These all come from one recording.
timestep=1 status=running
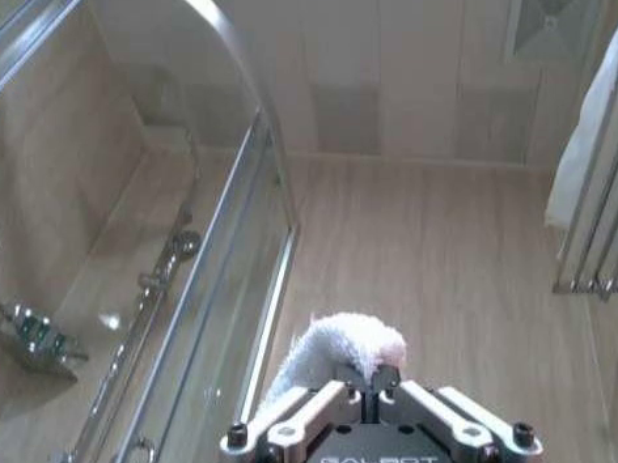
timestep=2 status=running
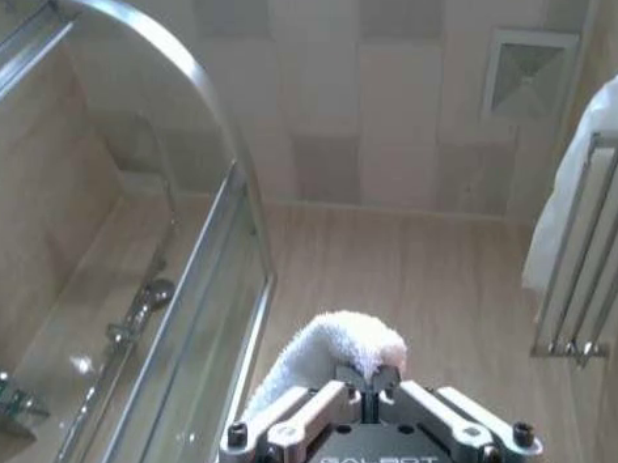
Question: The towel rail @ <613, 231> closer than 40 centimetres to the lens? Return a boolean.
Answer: false

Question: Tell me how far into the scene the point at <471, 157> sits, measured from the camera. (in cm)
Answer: That's 161 centimetres.

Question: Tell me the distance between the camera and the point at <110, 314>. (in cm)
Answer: The camera is 174 centimetres from the point at <110, 314>.

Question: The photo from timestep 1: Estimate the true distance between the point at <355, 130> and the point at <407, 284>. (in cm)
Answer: ~57 centimetres

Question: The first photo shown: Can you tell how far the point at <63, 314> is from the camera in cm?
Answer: I'd estimate 172 centimetres.

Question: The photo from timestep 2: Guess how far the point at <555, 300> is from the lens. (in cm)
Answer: I'd estimate 101 centimetres.

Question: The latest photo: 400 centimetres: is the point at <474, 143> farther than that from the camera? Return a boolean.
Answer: false

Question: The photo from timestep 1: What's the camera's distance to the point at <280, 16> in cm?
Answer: 162 centimetres or so.

